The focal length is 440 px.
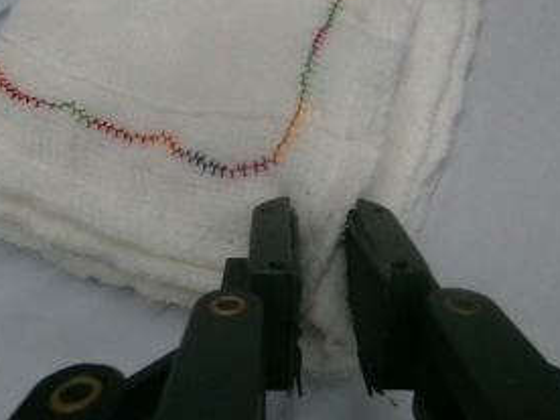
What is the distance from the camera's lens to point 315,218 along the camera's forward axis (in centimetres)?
9.3

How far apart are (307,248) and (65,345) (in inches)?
2.66

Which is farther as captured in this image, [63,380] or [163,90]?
[163,90]

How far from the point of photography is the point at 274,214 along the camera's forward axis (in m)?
0.089

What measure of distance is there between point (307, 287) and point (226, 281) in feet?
0.060

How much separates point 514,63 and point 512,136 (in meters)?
0.029

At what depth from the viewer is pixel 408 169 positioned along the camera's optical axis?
10.3 cm

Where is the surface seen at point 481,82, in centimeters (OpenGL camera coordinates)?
(6.5, 4.1, -14.2)

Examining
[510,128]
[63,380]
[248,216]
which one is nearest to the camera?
[63,380]

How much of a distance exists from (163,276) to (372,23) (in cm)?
9.6

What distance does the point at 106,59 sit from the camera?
11.1 centimetres

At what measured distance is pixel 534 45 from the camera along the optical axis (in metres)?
0.148

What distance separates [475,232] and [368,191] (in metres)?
0.041

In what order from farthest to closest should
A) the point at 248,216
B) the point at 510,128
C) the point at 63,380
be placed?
1. the point at 510,128
2. the point at 248,216
3. the point at 63,380

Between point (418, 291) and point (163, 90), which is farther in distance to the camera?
point (163, 90)

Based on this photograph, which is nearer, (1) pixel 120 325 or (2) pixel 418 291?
(2) pixel 418 291

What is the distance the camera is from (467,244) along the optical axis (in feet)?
0.394

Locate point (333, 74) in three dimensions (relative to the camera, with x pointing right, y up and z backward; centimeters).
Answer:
(1.3, 3.3, -10.7)

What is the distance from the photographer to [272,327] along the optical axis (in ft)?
0.239

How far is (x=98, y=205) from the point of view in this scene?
9.5 centimetres

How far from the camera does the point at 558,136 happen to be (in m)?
0.134

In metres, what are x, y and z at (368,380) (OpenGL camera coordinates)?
(0.016, -0.030, -0.079)
